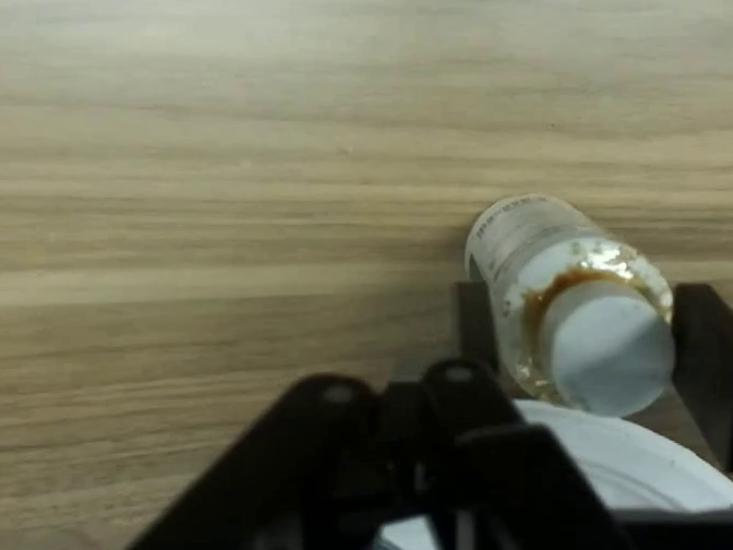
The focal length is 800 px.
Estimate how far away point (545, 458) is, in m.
0.097
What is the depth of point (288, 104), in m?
0.246
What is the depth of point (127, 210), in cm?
24.8
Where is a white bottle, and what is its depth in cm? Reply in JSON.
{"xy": [580, 294], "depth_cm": 16.8}
